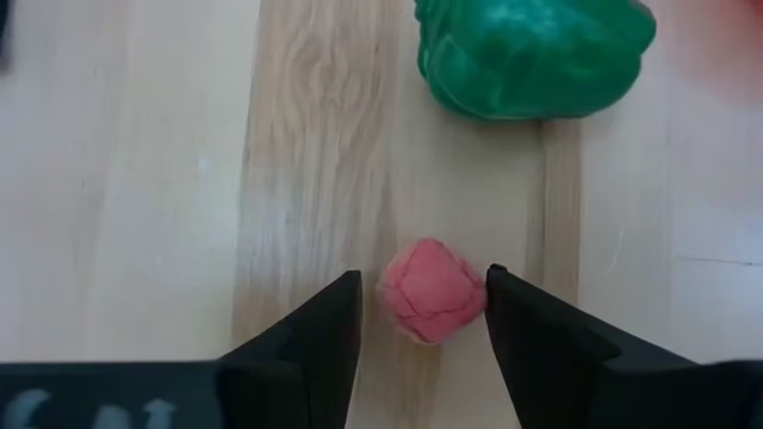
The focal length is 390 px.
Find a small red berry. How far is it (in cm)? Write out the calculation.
Position in the image: (432, 292)
Edge pixels: (402, 252), (458, 329)
Span in pixels = sqrt((458 - 402)^2 + (329 - 252)^2) = 95 px
Actual span: about 2.5 cm
Distance = focal length * actual span / span in pixels = 390 * 2.5 / 95 = 10.3 cm
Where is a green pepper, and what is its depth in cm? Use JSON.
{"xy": [532, 54], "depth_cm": 8.3}
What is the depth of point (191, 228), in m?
0.121
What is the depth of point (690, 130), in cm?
12.0
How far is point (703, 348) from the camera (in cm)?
11.4
